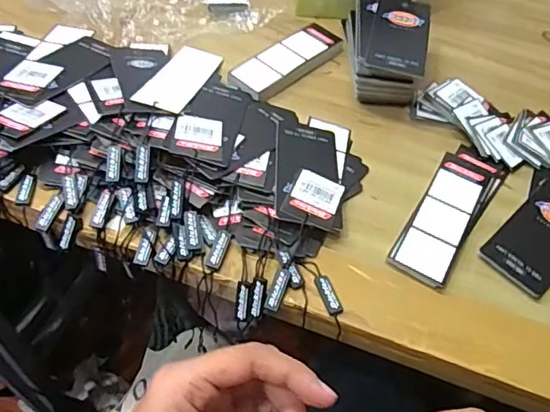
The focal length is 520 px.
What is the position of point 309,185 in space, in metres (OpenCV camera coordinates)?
(0.026, -0.016, 0.389)

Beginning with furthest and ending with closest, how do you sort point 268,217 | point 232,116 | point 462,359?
point 232,116 → point 268,217 → point 462,359

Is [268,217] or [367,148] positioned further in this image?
[367,148]

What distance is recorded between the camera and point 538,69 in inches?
20.72

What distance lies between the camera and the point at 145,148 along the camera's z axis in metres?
0.375

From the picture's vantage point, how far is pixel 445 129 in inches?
18.08

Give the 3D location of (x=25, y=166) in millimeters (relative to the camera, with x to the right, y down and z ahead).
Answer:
(-186, -29, 388)

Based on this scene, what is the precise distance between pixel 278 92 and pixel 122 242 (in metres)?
0.198

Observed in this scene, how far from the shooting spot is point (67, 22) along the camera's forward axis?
0.502 metres

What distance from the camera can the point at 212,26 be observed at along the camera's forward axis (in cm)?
51.5

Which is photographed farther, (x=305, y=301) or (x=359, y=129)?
(x=359, y=129)

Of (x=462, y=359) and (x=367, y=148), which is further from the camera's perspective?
(x=367, y=148)

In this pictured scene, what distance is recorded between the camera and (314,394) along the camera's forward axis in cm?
21.6

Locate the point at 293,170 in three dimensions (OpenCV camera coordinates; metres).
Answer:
(0.014, -0.027, 0.396)

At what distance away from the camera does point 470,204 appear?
393mm

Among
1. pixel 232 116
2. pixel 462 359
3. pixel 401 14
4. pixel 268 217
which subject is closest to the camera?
pixel 462 359

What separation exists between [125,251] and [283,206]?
115 mm

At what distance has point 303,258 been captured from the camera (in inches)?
14.31

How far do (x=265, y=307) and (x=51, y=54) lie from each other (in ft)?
0.956

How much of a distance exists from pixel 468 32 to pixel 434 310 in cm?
34.5

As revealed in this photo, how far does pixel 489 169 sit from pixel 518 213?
0.045m

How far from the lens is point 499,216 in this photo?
0.400 meters

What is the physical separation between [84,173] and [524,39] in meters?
0.473
